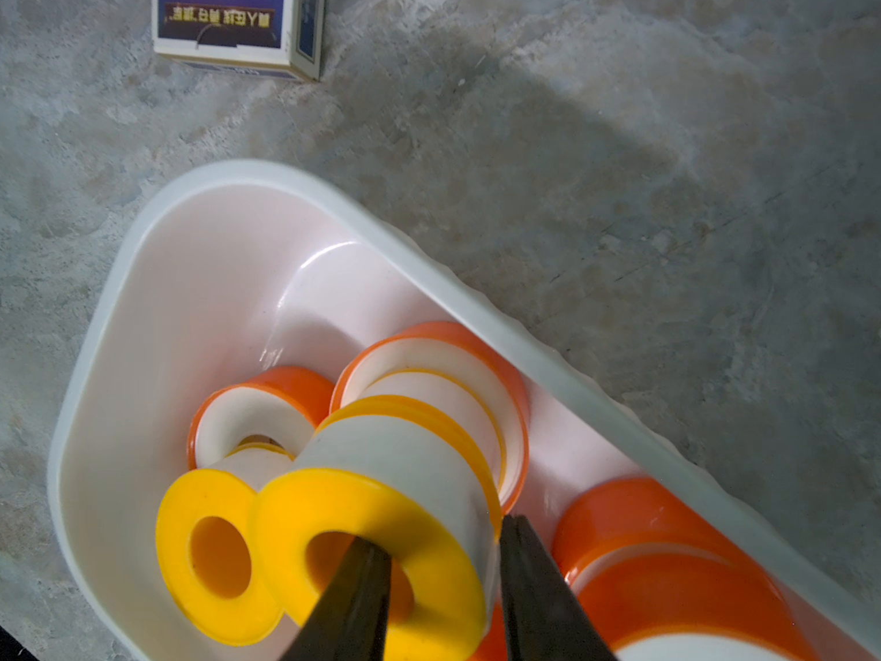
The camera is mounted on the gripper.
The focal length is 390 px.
Compared with the jaws, is the sealing tape @ (277,405) on the left or the right?
Options: left | right
left
What would it take, sideways and vertically, for the arm to point at the yellow roll @ (220,593)?
Options: right: 77 mm, up: 54 mm | right: 77 mm, down: 54 mm | left: 77 mm, down: 54 mm | left: 77 mm, up: 54 mm
left: 77 mm, down: 54 mm
Are the gripper fingertips closer than 300 mm to the box @ (239,23)?
Options: Yes | No
Yes
Suppose you drive the end effector forward by 100 mm. Would you still come up short of the sealing tape @ (277,405)?
Options: Yes | No
No
